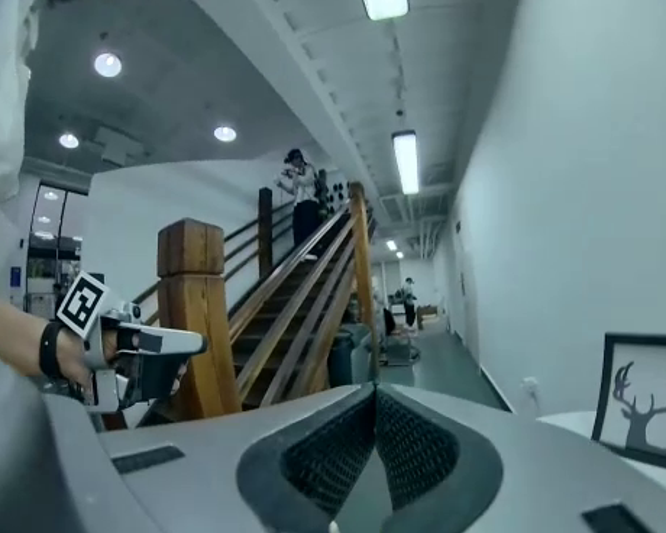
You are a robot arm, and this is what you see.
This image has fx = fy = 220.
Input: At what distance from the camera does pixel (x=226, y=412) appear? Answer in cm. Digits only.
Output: 57.9
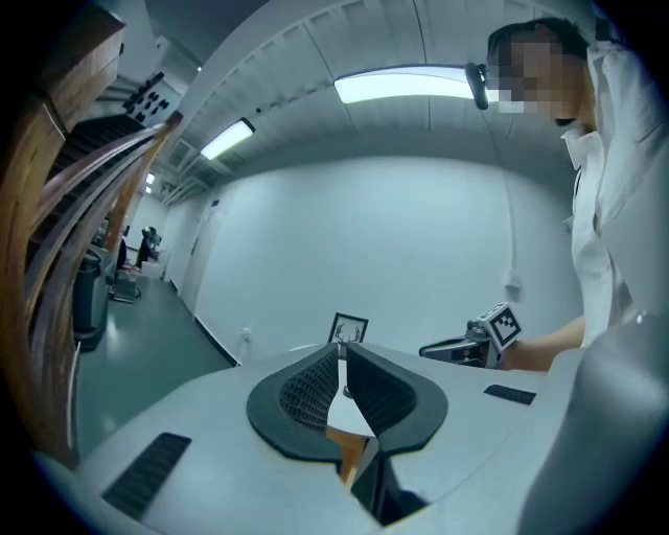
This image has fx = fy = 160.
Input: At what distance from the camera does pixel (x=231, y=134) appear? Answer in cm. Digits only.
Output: 120.2
